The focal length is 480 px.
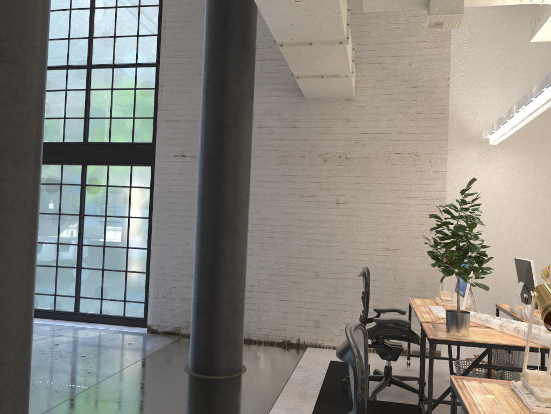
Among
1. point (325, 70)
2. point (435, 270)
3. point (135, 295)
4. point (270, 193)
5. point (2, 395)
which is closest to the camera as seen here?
point (2, 395)

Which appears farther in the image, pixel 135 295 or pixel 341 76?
pixel 135 295

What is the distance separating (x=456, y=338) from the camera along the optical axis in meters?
3.13

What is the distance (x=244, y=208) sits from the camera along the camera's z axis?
15.3 ft

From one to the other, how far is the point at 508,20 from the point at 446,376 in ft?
13.0

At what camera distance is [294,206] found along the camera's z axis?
5.83 m

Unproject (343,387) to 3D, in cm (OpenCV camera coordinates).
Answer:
(61, 157, 433)

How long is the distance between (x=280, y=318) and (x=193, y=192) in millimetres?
1919

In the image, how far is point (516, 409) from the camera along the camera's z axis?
194 centimetres

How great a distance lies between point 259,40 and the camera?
5.99 metres

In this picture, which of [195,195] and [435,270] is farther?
[195,195]

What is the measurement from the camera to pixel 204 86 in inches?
184

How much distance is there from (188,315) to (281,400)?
95.5 inches

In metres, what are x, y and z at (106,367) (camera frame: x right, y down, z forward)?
(-1.65, 1.49, 4.64)

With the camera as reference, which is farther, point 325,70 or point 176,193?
point 176,193

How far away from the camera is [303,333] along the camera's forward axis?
226 inches

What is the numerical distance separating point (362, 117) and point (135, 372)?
12.3 ft

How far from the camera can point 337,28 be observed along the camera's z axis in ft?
12.3

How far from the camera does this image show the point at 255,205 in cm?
593

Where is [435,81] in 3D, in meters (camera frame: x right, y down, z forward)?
(1.85, -1.54, 5.54)

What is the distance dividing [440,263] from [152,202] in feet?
14.3

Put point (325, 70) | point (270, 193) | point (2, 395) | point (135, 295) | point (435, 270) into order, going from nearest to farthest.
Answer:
point (2, 395) → point (325, 70) → point (435, 270) → point (270, 193) → point (135, 295)

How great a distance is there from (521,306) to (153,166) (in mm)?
4731
